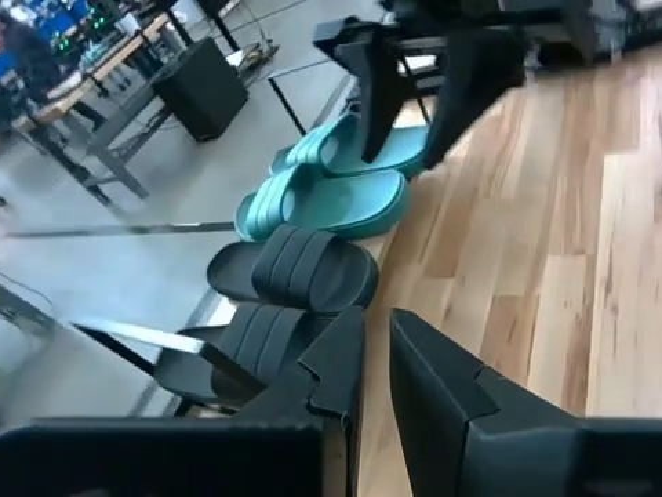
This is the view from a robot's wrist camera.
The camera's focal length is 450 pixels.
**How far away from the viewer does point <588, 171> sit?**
0.499 meters

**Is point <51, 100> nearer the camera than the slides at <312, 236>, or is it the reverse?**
The slides at <312, 236>

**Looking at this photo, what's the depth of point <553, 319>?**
0.404 meters

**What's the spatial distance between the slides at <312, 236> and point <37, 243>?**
4.287 meters

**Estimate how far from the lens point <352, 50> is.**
0.319 meters

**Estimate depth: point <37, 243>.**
3.942 meters

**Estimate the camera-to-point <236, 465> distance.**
0.035 meters

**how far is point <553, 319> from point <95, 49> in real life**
3.936 meters

